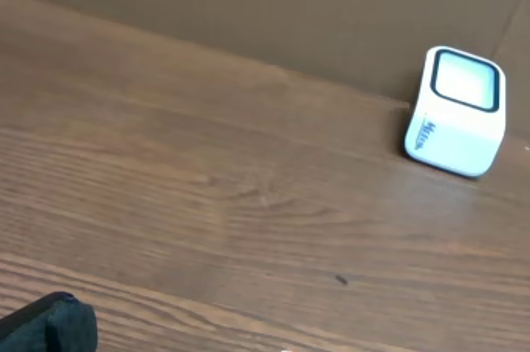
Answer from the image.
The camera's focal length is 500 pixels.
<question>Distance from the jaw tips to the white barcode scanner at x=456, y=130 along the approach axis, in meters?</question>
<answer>Around 0.371 meters.</answer>
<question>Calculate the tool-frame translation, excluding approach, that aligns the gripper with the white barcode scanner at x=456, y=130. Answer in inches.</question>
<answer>Right by 4.8 inches, then down by 5.0 inches.</answer>
